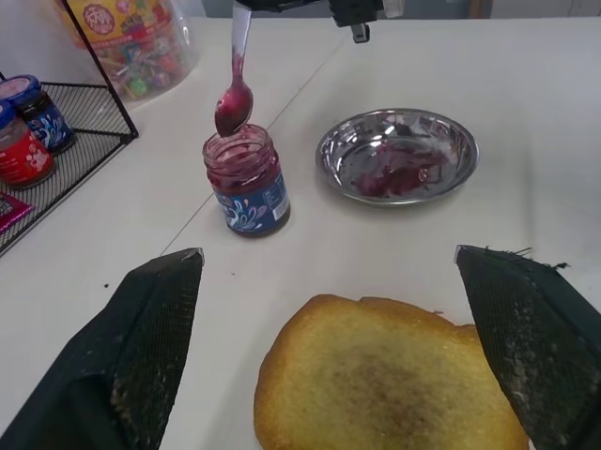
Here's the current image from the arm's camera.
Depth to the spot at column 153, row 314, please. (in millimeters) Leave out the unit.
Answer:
69
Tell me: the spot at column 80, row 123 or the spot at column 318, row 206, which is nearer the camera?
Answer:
spot at column 318, row 206
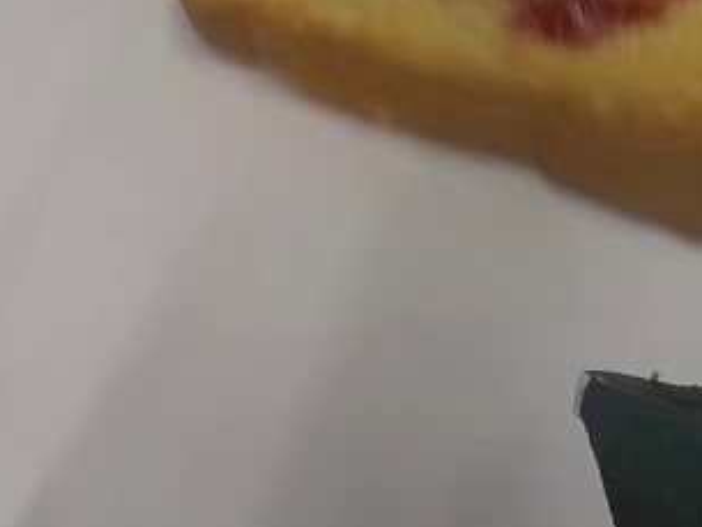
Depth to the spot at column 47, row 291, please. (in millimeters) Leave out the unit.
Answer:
186
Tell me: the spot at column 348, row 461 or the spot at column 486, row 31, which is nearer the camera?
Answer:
spot at column 348, row 461
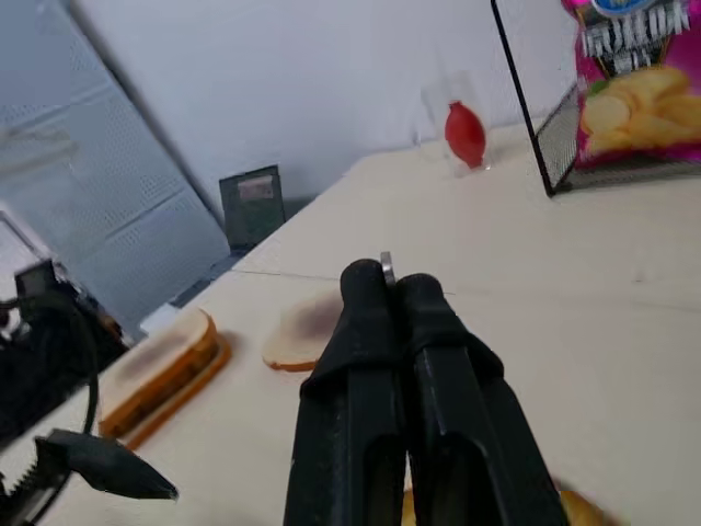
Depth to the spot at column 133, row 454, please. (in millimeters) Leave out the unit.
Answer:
196
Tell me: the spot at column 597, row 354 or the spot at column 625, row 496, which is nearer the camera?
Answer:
spot at column 625, row 496
